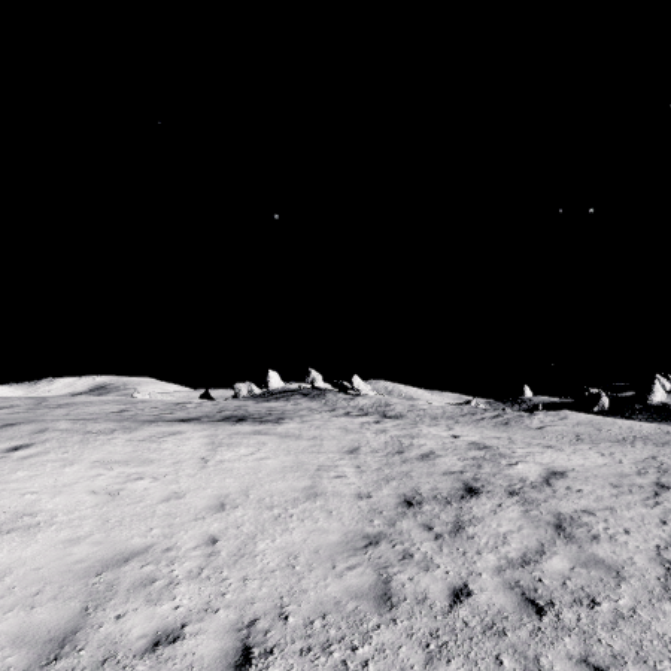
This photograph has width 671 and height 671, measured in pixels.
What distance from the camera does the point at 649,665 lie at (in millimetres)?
5159

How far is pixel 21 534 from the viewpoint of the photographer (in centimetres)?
751

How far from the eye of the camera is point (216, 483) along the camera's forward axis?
412 inches

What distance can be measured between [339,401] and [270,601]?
31270 mm

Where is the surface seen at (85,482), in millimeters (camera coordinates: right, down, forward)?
(-5127, 3096, 9676)

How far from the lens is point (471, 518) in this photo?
31.8 ft

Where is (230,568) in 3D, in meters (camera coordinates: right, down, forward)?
(-1.62, 3.66, 7.07)

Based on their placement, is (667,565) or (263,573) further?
(667,565)

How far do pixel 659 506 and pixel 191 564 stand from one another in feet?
35.3

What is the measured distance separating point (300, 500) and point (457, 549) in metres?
3.46

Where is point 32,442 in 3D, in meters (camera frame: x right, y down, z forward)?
(-7.18, 2.62, 11.29)

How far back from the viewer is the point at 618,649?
545cm

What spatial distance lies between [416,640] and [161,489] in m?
6.38

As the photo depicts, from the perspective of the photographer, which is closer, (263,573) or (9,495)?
(263,573)

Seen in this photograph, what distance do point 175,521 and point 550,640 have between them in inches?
250

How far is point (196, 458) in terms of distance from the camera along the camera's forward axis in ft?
39.2

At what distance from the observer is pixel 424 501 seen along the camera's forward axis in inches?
416

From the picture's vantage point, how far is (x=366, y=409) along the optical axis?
1347 inches

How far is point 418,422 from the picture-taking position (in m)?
28.8

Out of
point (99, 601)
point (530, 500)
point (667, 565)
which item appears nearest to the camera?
point (99, 601)

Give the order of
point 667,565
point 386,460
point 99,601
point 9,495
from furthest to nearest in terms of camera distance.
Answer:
point 386,460
point 9,495
point 667,565
point 99,601

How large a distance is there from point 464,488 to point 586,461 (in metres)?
7.39

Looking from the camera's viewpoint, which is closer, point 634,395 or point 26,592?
point 26,592
